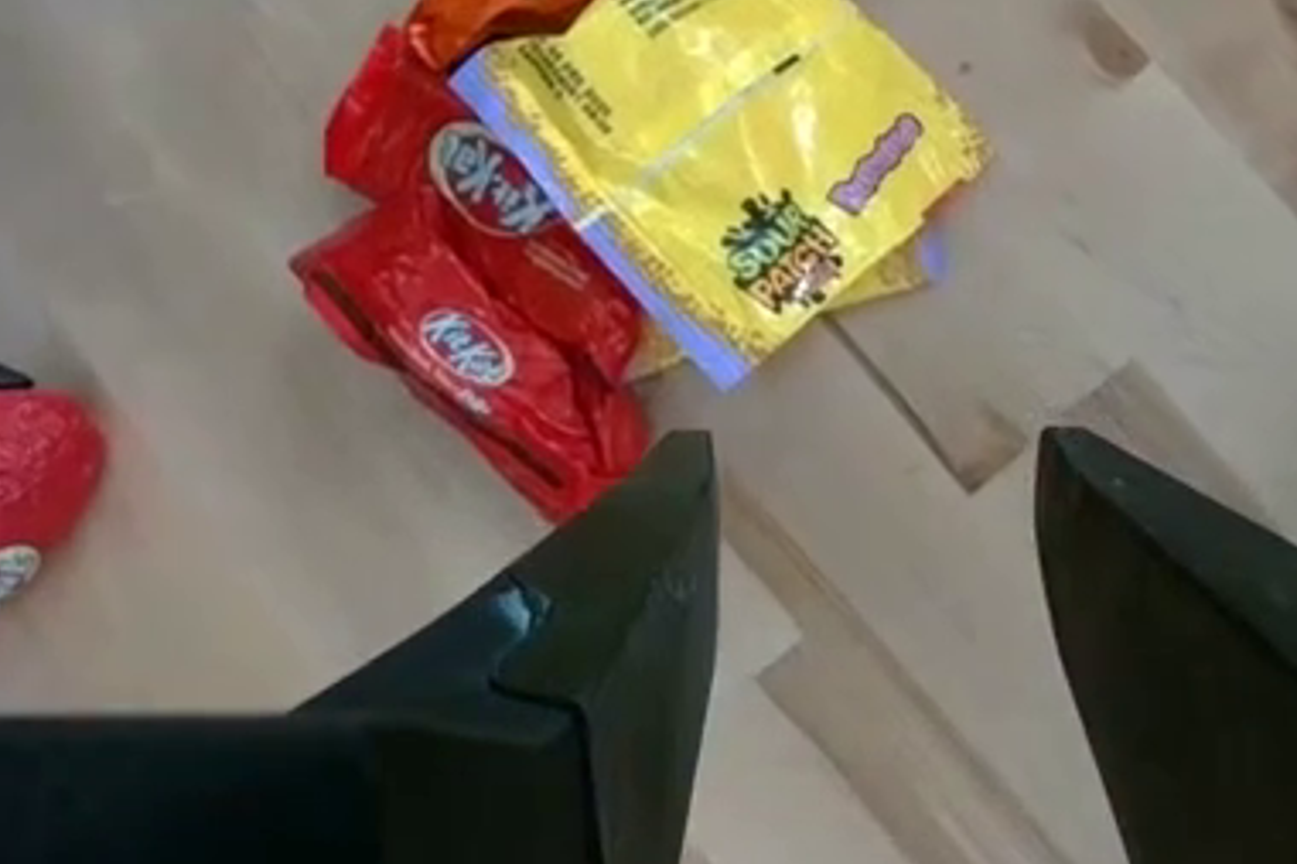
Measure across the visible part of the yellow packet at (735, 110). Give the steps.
Physical span ≈ 7.2 cm
Edge pixels: (586, 237), (854, 10)
Span in the image = √((854 − 586)² + (237 − 10)²) = 351 px
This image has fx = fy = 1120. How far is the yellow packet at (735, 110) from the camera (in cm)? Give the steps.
Distance from the camera = focal length × physical span / span in the image = 1120 × 7.2 / 351 = 23.0 cm
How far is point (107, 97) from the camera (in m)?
0.252
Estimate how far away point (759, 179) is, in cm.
21.4
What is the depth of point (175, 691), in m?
0.236
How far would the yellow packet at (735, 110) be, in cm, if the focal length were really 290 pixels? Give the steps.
Distance from the camera = focal length × physical span / span in the image = 290 × 7.2 / 351 = 5.9 cm
